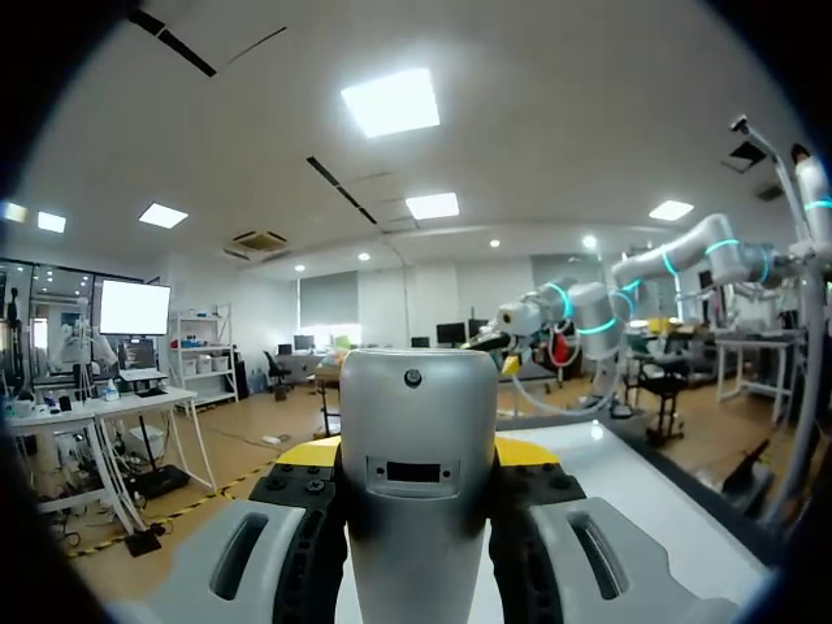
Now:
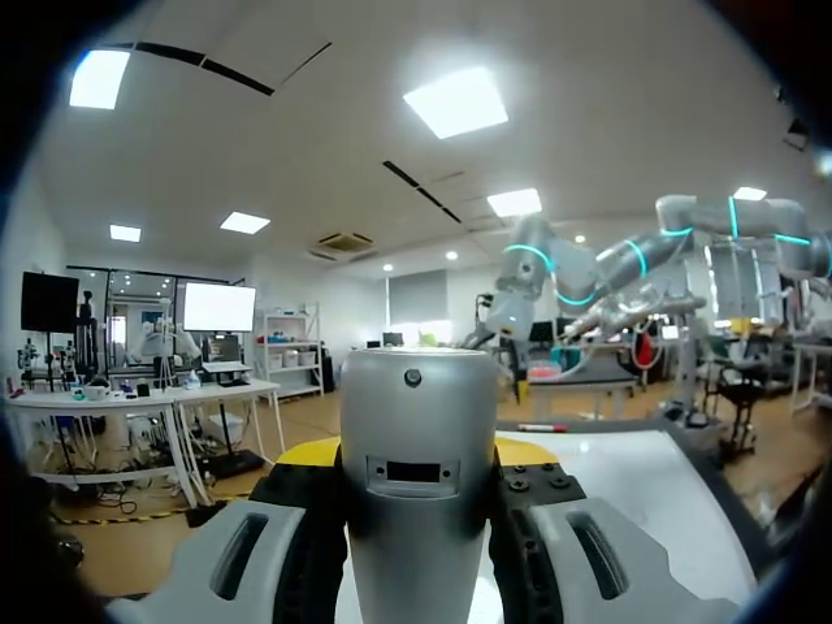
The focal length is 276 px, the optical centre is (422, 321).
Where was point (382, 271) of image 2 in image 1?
[294, 271]
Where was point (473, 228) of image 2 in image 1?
[388, 229]
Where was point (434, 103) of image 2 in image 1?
[370, 101]
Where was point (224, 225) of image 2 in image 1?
[143, 217]
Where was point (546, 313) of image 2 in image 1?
[457, 315]
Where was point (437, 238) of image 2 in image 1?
[351, 239]
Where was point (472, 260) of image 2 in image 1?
[384, 262]
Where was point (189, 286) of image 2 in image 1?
[106, 285]
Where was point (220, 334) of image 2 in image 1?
[135, 338]
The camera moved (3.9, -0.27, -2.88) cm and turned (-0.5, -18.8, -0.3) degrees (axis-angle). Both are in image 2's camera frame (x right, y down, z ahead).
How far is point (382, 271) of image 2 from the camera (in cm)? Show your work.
In image 1: (294, 271)
Lens distortion: too large to triangulate
Estimated depth ~ 567.5 cm
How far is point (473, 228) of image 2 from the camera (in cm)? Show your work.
In image 1: (388, 229)
Lens distortion: small
Without the rotation = (388, 229) rotated by (0.5, 18.8, 0.3) degrees = (480, 225)
Shift in x = 480 - 473 = 7 px, too small to triangulate
Estimated depth ~ 396.7 cm
